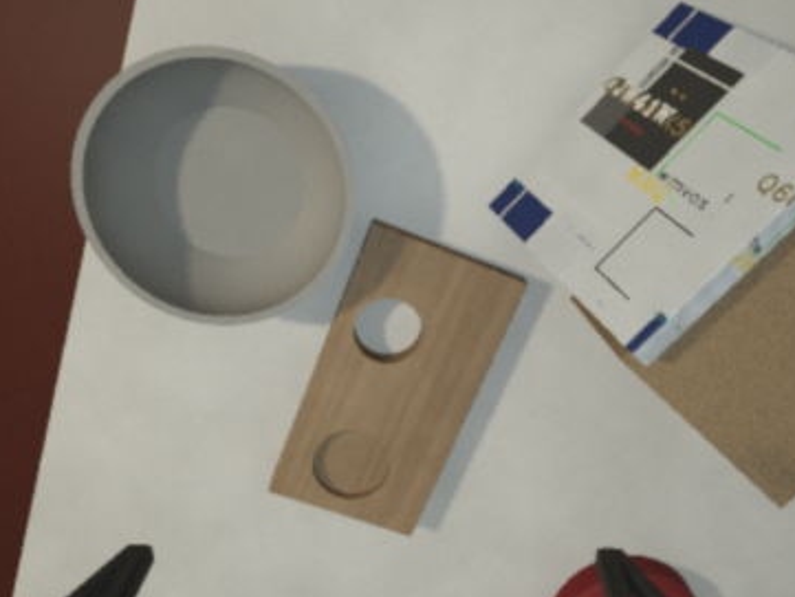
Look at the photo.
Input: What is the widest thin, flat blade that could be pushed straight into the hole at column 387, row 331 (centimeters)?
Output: 3.4 centimeters.
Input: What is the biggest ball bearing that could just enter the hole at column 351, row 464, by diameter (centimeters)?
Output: 4.1 centimeters.
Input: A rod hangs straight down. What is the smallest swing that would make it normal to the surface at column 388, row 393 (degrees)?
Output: 0 deg.
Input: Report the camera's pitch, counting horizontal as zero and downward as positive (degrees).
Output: 73 deg.
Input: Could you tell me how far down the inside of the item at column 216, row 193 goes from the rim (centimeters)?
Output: 3.0 centimeters.
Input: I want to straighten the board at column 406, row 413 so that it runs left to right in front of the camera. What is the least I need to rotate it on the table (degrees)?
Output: 68 deg.
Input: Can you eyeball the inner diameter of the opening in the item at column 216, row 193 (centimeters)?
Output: 11.1 centimeters.
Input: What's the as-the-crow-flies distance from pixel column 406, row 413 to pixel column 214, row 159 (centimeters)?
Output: 15.4 centimeters.
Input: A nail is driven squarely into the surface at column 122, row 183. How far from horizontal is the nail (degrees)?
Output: 45 deg.
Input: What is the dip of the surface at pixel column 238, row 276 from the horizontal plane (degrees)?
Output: 39 deg.
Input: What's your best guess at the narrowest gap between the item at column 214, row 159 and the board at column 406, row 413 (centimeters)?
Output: 1.4 centimeters.
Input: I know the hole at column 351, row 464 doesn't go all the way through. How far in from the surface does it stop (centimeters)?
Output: 0.5 centimeters.
